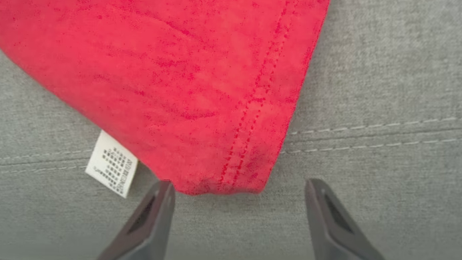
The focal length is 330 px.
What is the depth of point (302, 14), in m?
0.126
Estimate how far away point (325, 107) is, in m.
0.135
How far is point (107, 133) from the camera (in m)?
0.154
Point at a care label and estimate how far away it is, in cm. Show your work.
Position in the image: (111, 172)
Opposite edges: (93, 151), (133, 178)
Size in the image = √((133 - 93)² + (178 - 151)²) = 48 px
True size ≈ 2.5 cm
Distance = focal length · true size / size in the image = 330 · 2.5 / 48 = 17.2 cm
